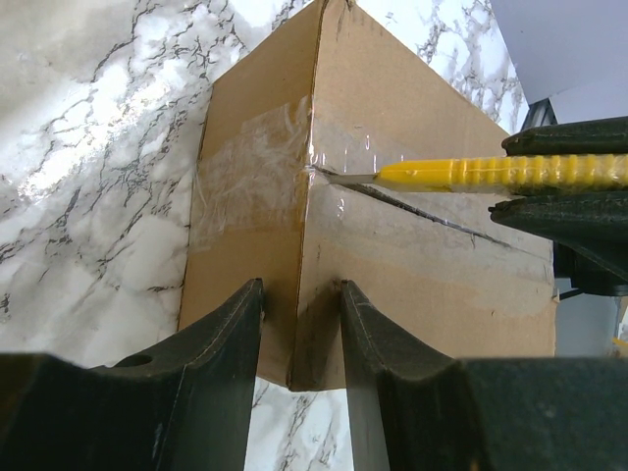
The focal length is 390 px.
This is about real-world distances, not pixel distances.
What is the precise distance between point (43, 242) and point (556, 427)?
0.660 ft

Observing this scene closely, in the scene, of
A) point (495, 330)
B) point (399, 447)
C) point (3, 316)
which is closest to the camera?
point (399, 447)

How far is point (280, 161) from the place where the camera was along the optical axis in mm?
156

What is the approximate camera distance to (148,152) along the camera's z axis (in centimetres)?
20.6

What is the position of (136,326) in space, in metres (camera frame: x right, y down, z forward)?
(-0.092, 0.044, 0.196)

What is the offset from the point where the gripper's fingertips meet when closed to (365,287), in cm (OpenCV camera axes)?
(2.7, 0.1, 1.2)

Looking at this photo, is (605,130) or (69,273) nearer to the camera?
(605,130)

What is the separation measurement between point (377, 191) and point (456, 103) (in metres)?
0.094

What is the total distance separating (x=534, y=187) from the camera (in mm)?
105

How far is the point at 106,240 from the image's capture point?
18.9 cm

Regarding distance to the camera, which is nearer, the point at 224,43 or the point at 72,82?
the point at 72,82

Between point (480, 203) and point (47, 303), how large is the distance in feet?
0.775

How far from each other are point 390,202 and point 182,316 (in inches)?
4.98

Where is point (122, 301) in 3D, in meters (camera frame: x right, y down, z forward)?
(-0.098, 0.031, 0.192)

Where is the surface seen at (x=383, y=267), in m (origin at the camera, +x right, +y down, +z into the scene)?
(0.029, 0.012, 0.170)

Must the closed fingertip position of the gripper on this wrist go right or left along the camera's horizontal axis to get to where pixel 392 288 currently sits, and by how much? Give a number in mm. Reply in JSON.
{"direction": "right", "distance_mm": 40}

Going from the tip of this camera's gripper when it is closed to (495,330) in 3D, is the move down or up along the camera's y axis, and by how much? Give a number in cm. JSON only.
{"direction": "down", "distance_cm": 3.7}

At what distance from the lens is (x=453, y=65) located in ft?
1.460

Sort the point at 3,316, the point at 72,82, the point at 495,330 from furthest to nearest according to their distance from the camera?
the point at 495,330 → the point at 72,82 → the point at 3,316

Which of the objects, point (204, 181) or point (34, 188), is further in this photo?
point (204, 181)

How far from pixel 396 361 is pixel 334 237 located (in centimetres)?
8.2

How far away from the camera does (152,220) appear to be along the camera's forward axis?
0.671 ft

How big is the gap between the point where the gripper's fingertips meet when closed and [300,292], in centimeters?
1.2

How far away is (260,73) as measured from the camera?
184 mm

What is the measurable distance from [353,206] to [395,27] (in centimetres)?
29.3

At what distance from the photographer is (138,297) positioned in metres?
0.197

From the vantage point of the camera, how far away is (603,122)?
10.1 centimetres
